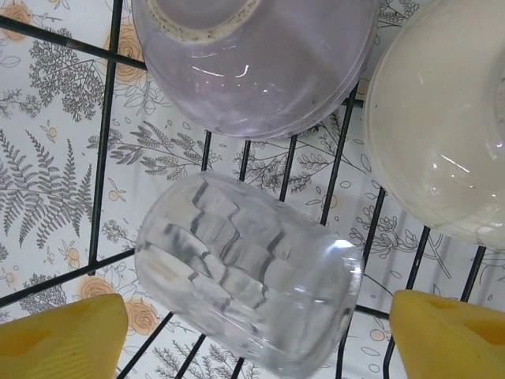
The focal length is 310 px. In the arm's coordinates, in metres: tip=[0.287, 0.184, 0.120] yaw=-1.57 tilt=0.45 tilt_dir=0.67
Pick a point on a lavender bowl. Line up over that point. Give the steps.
Lavender bowl: pixel (252, 63)
Where the gripper would land: (305, 230)
Error right in the picture: about -0.007 m
Error up in the picture: about 0.079 m
Picture right, in the arm's axes = (cos(yaw), sin(yaw)) = (cos(-1.57), sin(-1.57)) = (0.001, -1.000)
Picture up, in the arm's axes = (-sin(yaw), cos(yaw)) = (1.000, 0.001)
Move = error right * picture right + error up * picture up = -0.007 * (0.001, -1.000) + 0.079 * (1.000, 0.001) = (0.079, 0.007) m
Goal = tip + move = (0.287, 0.184) + (0.079, 0.007) = (0.366, 0.191) m
Distance to move = sqrt(0.079^2 + 0.007^2) = 0.079 m
Lined up before moving (within 0.02 m)? 0.079 >= 0.02, so no
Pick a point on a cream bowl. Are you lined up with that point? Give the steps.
Cream bowl: pixel (442, 118)
Where the gripper would land: (305, 230)
Error right in the picture: about 0.055 m
Error up in the picture: about 0.057 m
Picture right, in the arm's axes = (cos(yaw), sin(yaw)) = (cos(-1.57), sin(-1.57)) = (0.001, -1.000)
Picture up, in the arm's axes = (-sin(yaw), cos(yaw)) = (1.000, 0.001)
Move = error right * picture right + error up * picture up = 0.055 * (0.001, -1.000) + 0.057 * (1.000, 0.001) = (0.057, -0.055) m
Goal = tip + move = (0.287, 0.184) + (0.057, -0.055) = (0.344, 0.129) m
Distance to move = sqrt(0.057^2 + (-0.055)^2) = 0.079 m
Lined up (within 0.02 m)? 0.079 >= 0.02, so no
